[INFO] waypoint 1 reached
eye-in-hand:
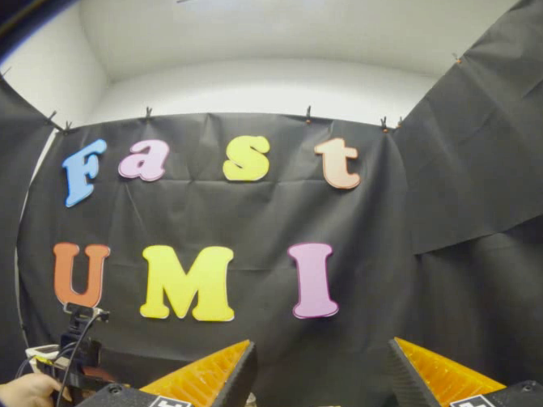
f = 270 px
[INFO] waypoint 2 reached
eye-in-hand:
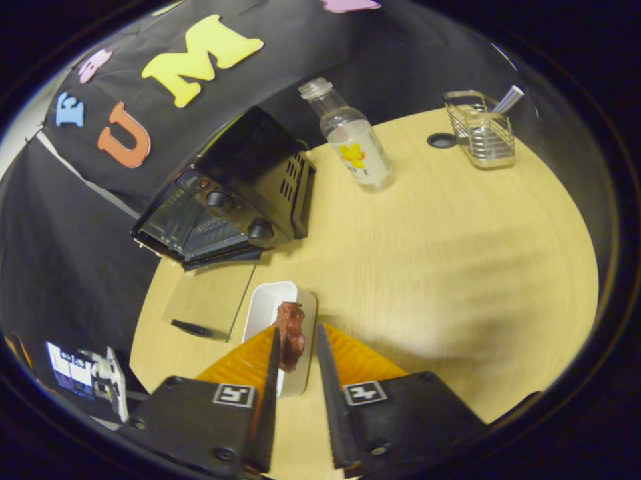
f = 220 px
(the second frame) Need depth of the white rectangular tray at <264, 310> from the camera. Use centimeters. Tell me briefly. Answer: Approximately 25.3 cm.
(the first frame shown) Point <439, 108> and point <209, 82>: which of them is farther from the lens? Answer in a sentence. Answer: Point <209, 82> is deeper.
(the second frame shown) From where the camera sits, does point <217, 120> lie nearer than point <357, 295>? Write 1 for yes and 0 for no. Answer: 0
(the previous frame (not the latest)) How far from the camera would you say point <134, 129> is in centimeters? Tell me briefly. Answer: Roughly 112.0 cm.
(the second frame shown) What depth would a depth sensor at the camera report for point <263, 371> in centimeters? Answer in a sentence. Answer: That's 8.4 cm.
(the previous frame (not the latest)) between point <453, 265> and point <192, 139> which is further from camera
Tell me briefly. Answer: point <192, 139>
